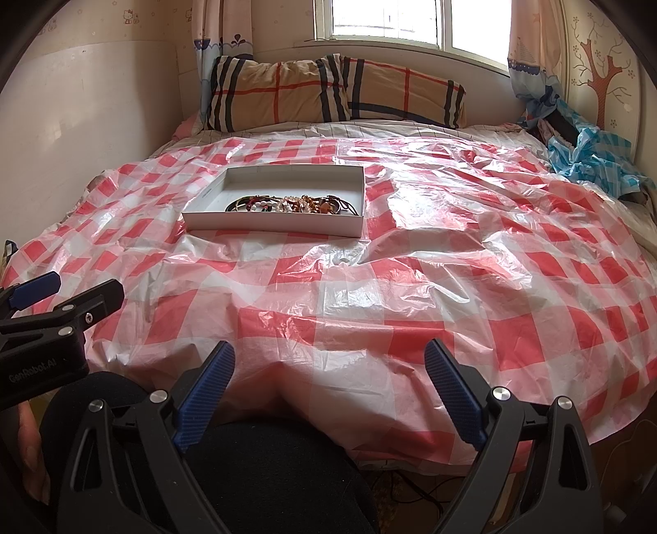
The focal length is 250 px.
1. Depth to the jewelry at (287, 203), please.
38.7 cm
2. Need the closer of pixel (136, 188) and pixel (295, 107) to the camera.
Pixel (136, 188)
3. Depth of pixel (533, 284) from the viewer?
22.0 cm
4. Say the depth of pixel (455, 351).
17.8 cm
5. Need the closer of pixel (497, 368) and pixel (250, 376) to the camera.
Pixel (250, 376)
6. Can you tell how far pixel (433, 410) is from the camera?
14.3 cm
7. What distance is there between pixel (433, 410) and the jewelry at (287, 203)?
34.7 cm
